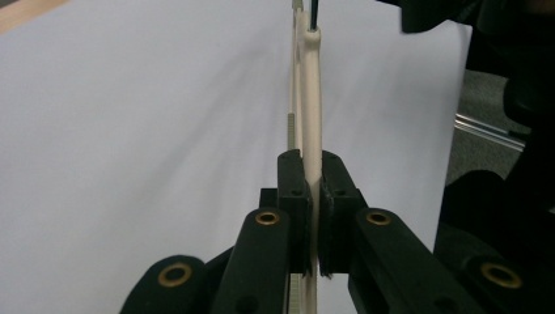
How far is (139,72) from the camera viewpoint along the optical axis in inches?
11.95

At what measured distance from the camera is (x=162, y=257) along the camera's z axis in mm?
197

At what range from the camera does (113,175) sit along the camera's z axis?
0.231m

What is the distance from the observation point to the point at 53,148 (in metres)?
0.242

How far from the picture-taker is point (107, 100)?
0.911 feet

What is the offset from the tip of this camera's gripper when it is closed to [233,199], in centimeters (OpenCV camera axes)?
(-4.4, 2.6, 11.1)

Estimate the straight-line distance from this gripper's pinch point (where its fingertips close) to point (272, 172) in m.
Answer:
0.130

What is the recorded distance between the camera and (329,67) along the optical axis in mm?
328

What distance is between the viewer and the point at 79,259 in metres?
0.192

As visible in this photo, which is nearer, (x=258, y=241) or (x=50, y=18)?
(x=258, y=241)

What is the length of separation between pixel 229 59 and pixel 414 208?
246 mm

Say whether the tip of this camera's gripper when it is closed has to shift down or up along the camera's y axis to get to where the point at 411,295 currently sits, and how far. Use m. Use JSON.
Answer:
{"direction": "down", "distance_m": 0.017}

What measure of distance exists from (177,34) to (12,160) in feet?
0.701

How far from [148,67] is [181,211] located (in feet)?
0.592

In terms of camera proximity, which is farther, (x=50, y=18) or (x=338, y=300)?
(x=50, y=18)

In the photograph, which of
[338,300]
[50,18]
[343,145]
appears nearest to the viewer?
[338,300]

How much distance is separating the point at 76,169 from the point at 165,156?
0.071 metres

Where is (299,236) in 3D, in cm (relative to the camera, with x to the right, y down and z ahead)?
(0.6, 2.3, 8.1)

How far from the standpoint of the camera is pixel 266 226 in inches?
2.75

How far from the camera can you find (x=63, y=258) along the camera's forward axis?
0.630 feet

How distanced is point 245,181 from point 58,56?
26.2cm

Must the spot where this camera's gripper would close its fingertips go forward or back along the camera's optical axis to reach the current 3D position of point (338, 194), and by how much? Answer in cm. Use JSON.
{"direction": "back", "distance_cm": 3.1}

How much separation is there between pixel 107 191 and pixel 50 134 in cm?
8.8

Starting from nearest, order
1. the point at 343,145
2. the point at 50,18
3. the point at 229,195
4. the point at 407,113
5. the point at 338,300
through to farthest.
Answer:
the point at 338,300, the point at 229,195, the point at 343,145, the point at 407,113, the point at 50,18

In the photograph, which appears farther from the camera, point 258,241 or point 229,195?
point 229,195

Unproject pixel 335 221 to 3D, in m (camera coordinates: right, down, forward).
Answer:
(0.016, 0.018, 0.079)

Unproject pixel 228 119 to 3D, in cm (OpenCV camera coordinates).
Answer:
(-4.7, -3.6, 27.3)
